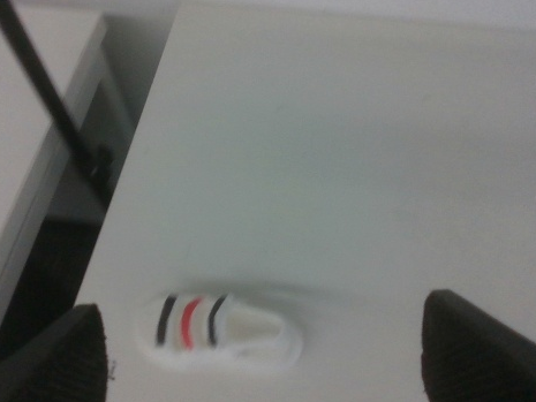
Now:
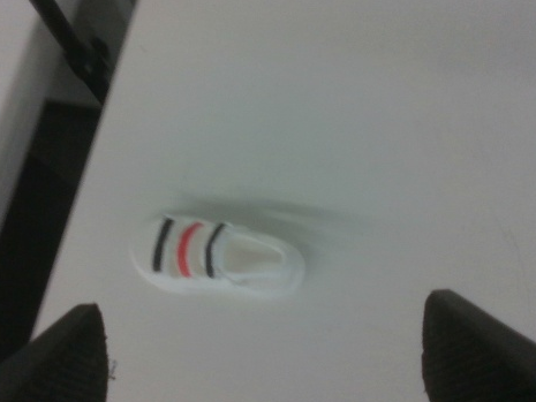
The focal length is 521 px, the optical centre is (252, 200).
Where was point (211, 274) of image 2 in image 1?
[214, 343]
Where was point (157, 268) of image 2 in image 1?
[160, 342]
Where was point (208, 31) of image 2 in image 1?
[205, 135]
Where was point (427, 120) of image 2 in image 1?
[405, 206]
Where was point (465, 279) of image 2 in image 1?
hidden
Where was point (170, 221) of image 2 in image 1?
[173, 298]
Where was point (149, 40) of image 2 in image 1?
[153, 143]
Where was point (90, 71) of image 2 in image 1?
[95, 173]
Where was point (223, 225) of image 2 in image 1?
[224, 297]
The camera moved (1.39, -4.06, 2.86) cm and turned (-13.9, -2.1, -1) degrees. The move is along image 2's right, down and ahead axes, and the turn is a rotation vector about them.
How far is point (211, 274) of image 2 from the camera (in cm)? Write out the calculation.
Match in image 1: (214, 343)
Lens distortion: small
Corrected for the turn = (214, 343) rotated by (13.9, 2.1, 1) degrees = (233, 213)
Disparity in y = 213 − 274 = -61 px
Pixels from centre = 213 − 200 = 13 px
Depth = (focal length × move down − pixels from centre × move ahead) / disparity = (521 × (-4.06) − 13 × 2.86) / (-61) = (-2115.26 − 37.18) / (-61) = -2152.44 / (-61) = 35.3 cm
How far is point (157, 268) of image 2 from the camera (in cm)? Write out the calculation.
Match in image 1: (160, 342)
Lens distortion: small
Corrected for the turn = (160, 342) rotated by (13.9, 2.1, 1) degrees = (181, 210)
Disparity in y = 210 − 268 = -58 px
Pixels from centre = 210 − 200 = 10 px
Depth = (focal length × move down − pixels from centre × move ahead) / disparity = (521 × (-4.06) − 10 × 2.86) / (-58) = (-2115.26 − 28.6) / (-58) = -2143.86 / (-58) = 37.0 cm
